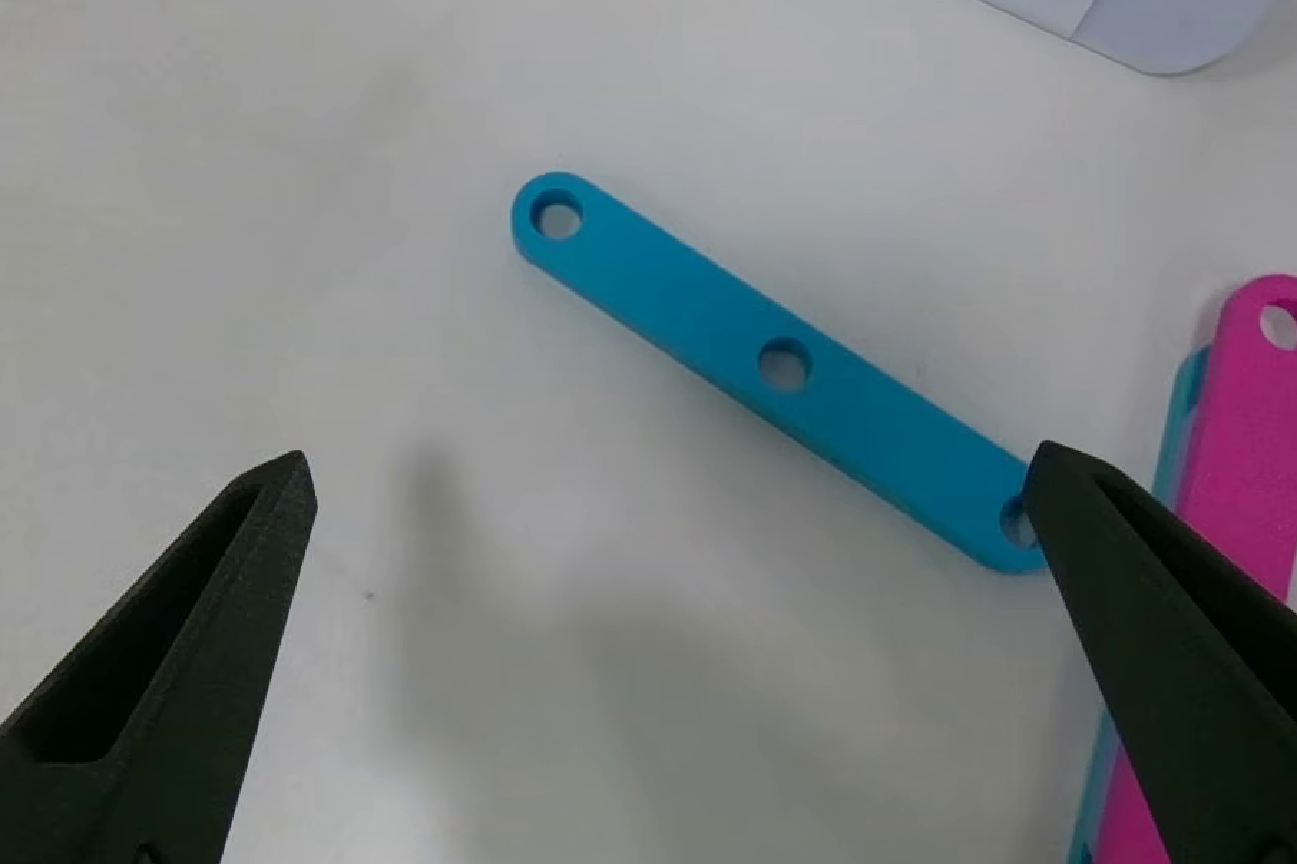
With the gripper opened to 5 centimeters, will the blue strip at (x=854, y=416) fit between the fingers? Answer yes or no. yes
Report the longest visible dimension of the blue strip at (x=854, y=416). about 10.7 centimeters
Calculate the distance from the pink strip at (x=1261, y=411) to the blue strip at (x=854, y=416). about 7.0 centimeters
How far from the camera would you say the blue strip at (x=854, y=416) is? about 16.6 centimeters
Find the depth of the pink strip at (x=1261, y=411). about 16.1 centimeters
